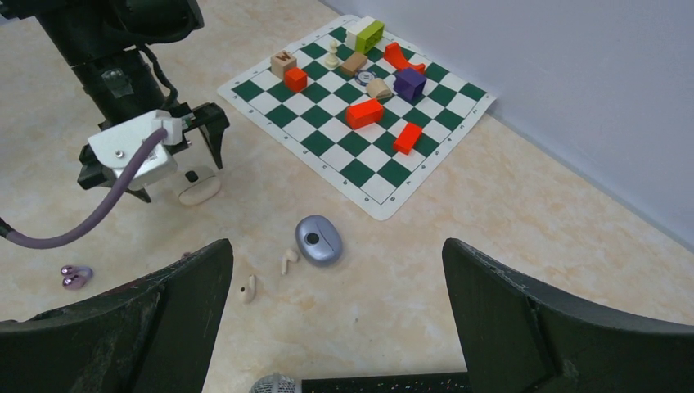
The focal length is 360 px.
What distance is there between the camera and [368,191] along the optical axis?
18.78 inches

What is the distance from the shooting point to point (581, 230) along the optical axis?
485 mm

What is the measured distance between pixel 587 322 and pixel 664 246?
1.904ft

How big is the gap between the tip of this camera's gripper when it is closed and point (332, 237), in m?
0.261

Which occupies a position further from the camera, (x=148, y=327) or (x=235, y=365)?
(x=235, y=365)

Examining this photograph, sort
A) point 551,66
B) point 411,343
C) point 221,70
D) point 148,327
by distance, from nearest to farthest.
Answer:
1. point 148,327
2. point 411,343
3. point 551,66
4. point 221,70

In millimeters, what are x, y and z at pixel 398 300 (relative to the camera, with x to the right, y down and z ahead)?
(58, 116, 406)

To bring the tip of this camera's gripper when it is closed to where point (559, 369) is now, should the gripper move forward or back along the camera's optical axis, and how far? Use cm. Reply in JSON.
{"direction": "back", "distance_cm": 7.9}

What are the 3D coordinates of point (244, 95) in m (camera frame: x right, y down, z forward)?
(-0.159, -0.160, 0.544)

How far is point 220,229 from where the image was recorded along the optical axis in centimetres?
42.6

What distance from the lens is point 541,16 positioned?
18.90 inches

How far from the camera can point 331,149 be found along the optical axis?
20.00 inches

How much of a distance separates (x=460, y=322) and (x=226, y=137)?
44.7 centimetres

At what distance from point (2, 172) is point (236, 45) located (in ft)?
1.225

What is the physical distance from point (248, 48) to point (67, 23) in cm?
36.3

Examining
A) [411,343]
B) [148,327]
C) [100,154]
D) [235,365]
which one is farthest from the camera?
[411,343]

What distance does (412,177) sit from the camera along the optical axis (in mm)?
498

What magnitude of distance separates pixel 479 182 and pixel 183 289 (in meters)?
0.474

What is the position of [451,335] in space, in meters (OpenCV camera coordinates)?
(0.116, 0.151, 0.391)

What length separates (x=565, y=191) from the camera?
0.518 metres

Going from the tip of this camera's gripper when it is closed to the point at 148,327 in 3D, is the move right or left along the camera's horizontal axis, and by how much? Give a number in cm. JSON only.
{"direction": "left", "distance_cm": 4.4}

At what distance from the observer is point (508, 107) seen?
58.9 centimetres

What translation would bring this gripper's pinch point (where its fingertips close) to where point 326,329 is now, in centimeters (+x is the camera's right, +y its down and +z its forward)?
(-1.8, 12.0, 23.1)

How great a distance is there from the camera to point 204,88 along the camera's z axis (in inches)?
21.46

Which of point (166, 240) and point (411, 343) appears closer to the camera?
point (411, 343)

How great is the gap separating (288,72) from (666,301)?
603mm

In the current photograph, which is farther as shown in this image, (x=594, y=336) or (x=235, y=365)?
(x=235, y=365)
